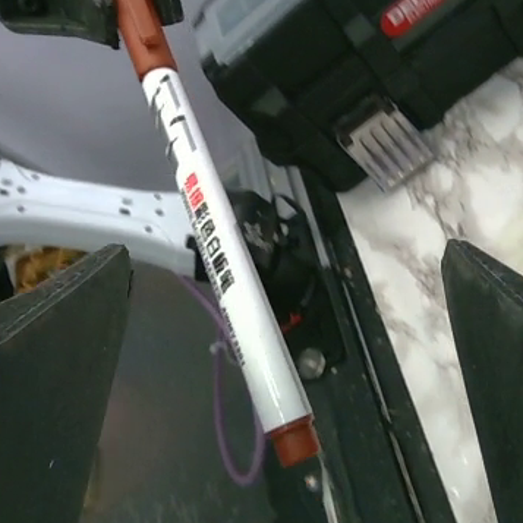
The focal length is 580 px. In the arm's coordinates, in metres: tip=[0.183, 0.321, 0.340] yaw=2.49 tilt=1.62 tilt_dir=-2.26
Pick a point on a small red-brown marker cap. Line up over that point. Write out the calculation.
Small red-brown marker cap: at (295, 440)
Spot straight below the gripper: (286, 255)
Offset right in the picture: about 0.002 m
Offset up in the picture: about -0.046 m
Picture right, in the arm's axes = (cos(yaw), sin(yaw)) = (cos(2.49), sin(2.49)) = (-0.795, 0.606)
Picture up, in the arm's axes = (-sin(yaw), cos(yaw)) = (-0.606, -0.795)
Move = offset right * picture right + offset up * picture up = 0.002 * (-0.795, 0.606) + (-0.046) * (-0.606, -0.795) = (0.026, 0.038) m
Goal = tip + move = (0.183, 0.321) + (0.026, 0.038) = (0.209, 0.359) m
Distance to move = sqrt(0.026^2 + 0.038^2) = 0.046 m
Lined up to begin with (within 0.02 m)? 0.046 >= 0.02, so no
